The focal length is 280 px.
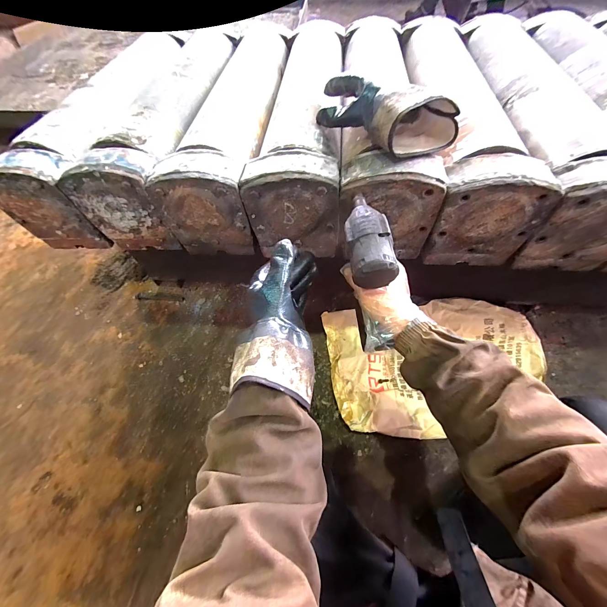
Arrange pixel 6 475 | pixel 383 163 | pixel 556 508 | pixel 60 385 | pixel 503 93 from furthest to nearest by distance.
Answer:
pixel 60 385 → pixel 6 475 → pixel 503 93 → pixel 383 163 → pixel 556 508

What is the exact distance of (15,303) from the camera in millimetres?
1041

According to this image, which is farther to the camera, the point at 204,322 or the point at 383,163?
the point at 204,322

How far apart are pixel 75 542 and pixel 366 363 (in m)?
0.84

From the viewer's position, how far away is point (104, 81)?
2.049ft

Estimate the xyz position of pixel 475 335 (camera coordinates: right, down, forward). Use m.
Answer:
(0.533, 0.100, 0.869)

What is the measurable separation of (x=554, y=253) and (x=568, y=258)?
3.6 cm

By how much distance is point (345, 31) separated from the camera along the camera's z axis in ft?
2.61

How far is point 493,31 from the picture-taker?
2.320 feet

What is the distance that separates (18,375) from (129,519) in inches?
23.55

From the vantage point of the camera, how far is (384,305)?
0.38m

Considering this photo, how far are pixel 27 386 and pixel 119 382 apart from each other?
10.90 inches

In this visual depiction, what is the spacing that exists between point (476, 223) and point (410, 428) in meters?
0.54

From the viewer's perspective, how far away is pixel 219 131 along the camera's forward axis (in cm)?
54.8

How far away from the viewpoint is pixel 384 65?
70.3cm

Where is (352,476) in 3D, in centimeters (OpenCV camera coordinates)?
(13.0, 45.7, 74.0)

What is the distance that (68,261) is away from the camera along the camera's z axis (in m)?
1.16

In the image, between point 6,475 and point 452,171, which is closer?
point 452,171

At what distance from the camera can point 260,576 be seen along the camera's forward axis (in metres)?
0.23

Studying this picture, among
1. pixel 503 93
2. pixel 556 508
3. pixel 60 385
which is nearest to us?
pixel 556 508

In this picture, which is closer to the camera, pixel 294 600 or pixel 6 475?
pixel 294 600

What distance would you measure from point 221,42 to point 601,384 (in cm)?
151.7

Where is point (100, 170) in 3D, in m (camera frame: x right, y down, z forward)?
(-0.326, -0.213, 0.449)
